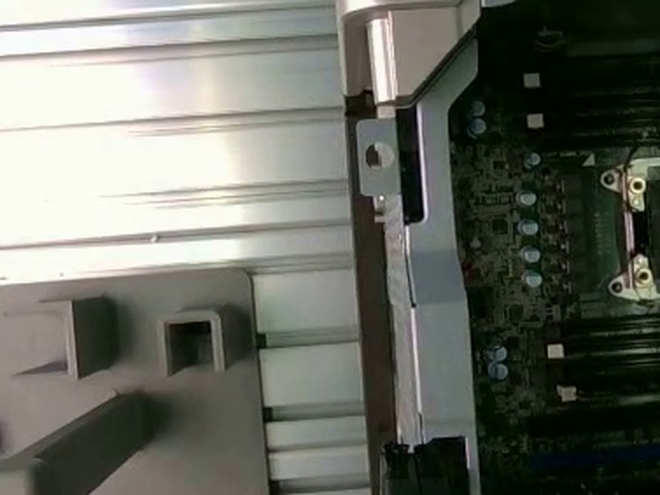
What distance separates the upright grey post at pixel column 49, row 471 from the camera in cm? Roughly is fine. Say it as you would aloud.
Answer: twenty-five centimetres
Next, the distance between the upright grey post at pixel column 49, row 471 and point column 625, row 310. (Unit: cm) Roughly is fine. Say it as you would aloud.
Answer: twenty-seven centimetres
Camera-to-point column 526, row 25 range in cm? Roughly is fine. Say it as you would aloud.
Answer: twenty-nine centimetres
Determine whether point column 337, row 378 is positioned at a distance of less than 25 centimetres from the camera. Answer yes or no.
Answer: no
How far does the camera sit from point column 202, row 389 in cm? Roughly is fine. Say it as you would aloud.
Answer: thirty-seven centimetres
